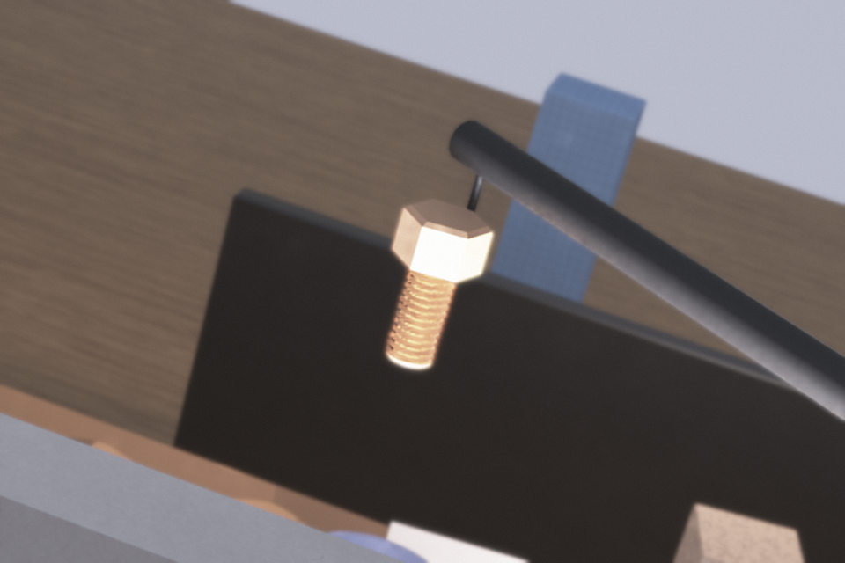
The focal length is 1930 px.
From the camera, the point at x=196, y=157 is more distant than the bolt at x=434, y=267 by 3.99 m.
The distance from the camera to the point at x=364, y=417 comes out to 2.47 m.
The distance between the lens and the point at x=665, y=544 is 2.42 m.
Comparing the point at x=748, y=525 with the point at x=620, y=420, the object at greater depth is the point at x=620, y=420.
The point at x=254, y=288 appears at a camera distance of 2.45 m.
